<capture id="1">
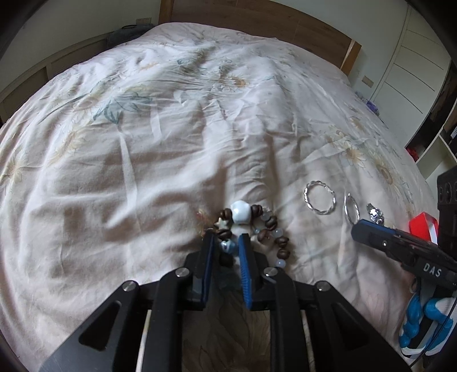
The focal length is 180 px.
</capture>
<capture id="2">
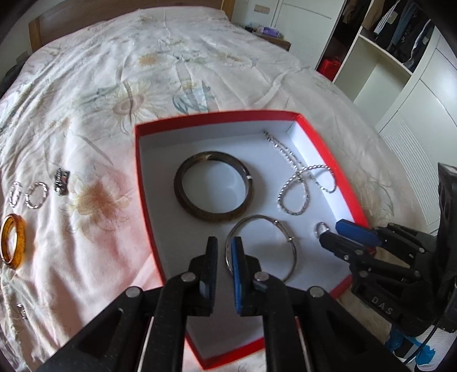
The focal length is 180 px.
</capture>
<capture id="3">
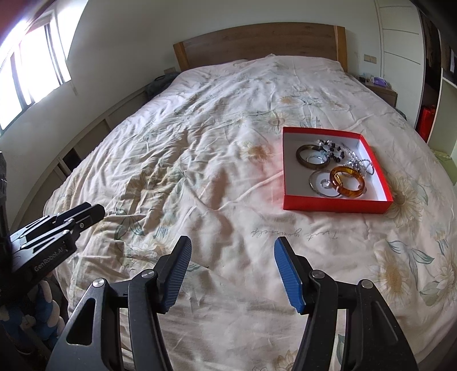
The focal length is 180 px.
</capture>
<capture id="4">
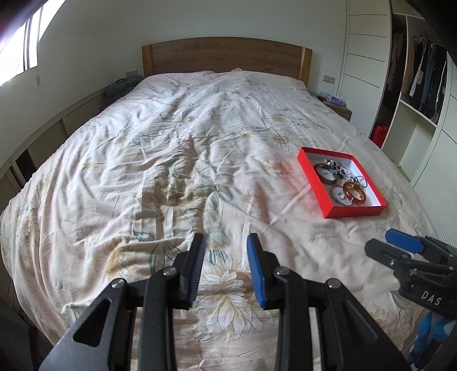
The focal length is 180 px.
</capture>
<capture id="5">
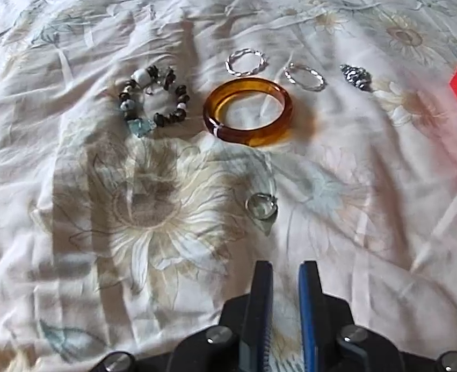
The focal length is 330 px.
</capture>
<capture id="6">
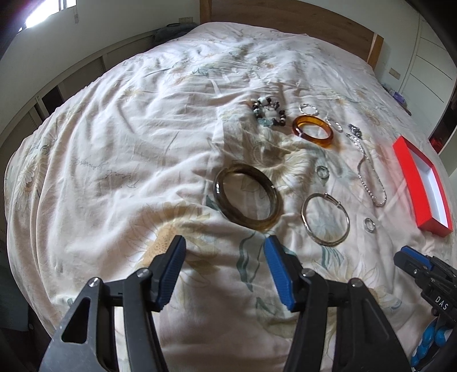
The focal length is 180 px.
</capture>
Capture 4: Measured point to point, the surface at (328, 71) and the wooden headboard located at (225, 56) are 1249mm apart.
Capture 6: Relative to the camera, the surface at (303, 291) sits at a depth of 65mm.
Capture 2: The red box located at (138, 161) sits 134mm from the camera.
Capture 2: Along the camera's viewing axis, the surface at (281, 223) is 175mm out.
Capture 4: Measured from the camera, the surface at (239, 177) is 404mm away.
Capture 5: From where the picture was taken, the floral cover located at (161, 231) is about 211mm away.
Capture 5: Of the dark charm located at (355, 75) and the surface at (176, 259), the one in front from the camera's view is the surface at (176, 259).
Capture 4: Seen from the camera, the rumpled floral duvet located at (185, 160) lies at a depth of 426mm.
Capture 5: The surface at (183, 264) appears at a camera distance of 196mm.
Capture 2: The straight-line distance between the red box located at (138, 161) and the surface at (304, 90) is 342mm.
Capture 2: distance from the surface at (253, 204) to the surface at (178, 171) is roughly 80mm
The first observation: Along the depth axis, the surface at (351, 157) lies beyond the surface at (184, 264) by 144mm.
